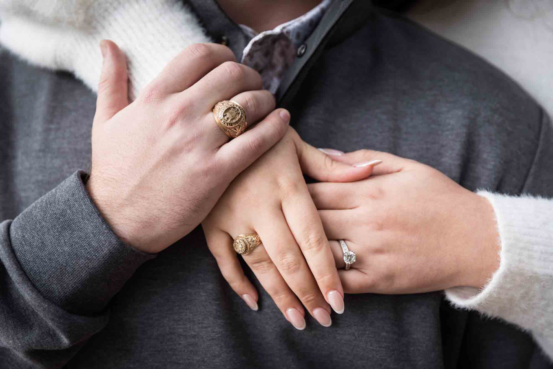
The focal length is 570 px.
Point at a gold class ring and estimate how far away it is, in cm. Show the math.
Position in the image: (230, 117)
Edge pixels: (219, 101), (241, 133)
Apparent size = sqrt((241 - 219)^2 + (133 - 101)^2) = 39 px
Real size: about 2.6 cm
Distance from the camera = focal length * real size / apparent size = 570 * 2.6 / 39 = 38.0 cm
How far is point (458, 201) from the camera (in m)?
0.40
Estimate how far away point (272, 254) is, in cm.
38.0
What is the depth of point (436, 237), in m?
0.39
